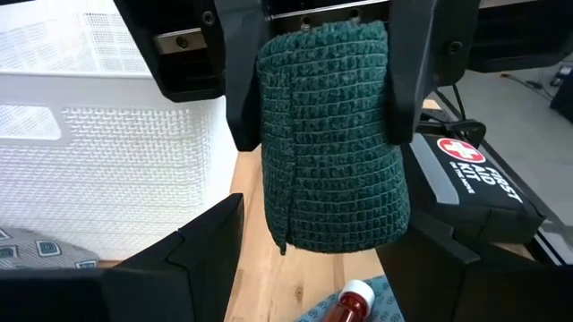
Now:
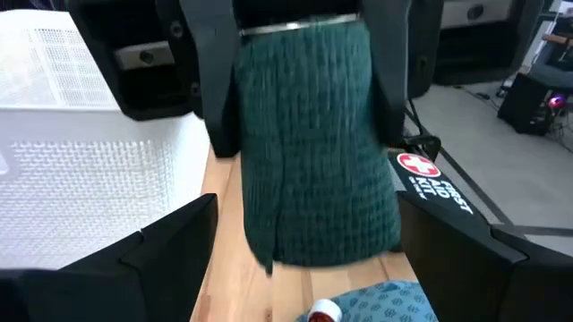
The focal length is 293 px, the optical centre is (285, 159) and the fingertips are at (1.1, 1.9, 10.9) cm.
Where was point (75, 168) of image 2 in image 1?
[119, 136]
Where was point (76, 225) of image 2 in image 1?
[119, 193]
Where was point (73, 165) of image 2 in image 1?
[117, 132]
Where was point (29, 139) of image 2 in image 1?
[79, 106]
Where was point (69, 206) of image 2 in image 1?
[113, 173]
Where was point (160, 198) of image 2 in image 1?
[197, 169]
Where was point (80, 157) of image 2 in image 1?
[123, 125]
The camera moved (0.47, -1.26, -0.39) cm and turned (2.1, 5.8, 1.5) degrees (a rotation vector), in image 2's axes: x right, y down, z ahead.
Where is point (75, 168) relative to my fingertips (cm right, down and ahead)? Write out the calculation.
In image 1: (119, 136)
Lens distortion: small, but the parallax is too slight for a reliable depth
Depth ≈ 20.0 cm
Right of the camera ≈ -14.5 cm
Down from the camera ≈ 0.6 cm
Offset = (right, down, depth) - fingertips = (-14.5, 0.6, 20.0) - (1.1, 1.9, 10.9) = (-15.6, -1.3, 9.1) cm
Between the fingers? no
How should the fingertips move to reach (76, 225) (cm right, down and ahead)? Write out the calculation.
In image 1: (119, 193)
Lens distortion: small, but the parallax is too slight for a reliable depth
Depth ≈ 23.3 cm
Right of the camera ≈ -16.8 cm
Down from the camera ≈ 5.4 cm
Offset = (right, down, depth) - fingertips = (-16.8, 5.4, 23.3) - (1.1, 1.9, 10.9) = (-17.9, 3.5, 12.4) cm
Between the fingers? no
